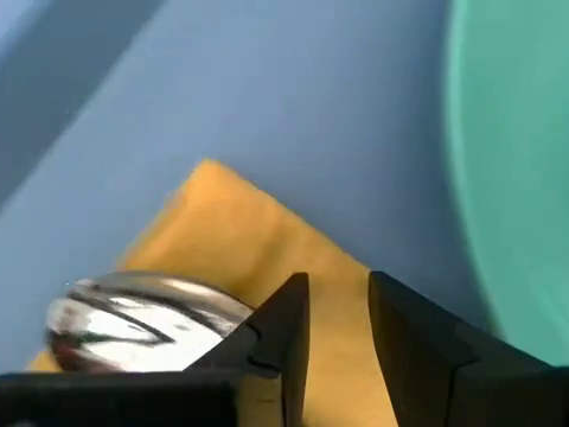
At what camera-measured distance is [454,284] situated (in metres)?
0.125

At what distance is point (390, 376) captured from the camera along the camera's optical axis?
0.283ft

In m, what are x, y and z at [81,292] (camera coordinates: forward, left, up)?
(0.103, 0.054, -0.021)

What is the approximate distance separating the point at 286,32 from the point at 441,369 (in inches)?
4.06

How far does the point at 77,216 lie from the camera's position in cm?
11.4

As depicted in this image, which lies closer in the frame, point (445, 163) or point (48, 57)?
point (48, 57)

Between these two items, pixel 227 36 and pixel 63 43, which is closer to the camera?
pixel 63 43

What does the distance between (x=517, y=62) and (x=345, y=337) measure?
0.337 feet

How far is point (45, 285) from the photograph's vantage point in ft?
0.370

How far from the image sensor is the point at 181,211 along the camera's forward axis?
11.1cm

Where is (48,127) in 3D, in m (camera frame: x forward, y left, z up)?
(0.107, 0.064, 0.023)

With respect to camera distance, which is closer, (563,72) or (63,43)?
(63,43)

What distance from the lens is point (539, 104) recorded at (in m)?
0.122

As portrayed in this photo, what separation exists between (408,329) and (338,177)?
0.059 m

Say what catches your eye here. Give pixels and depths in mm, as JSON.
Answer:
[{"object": "yellow napkin", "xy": [237, 242], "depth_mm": 111}, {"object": "spoon", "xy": [142, 314], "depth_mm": 101}]

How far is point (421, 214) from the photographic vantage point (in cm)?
12.4

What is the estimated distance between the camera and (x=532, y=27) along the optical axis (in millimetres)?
120

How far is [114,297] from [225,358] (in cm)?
5.3
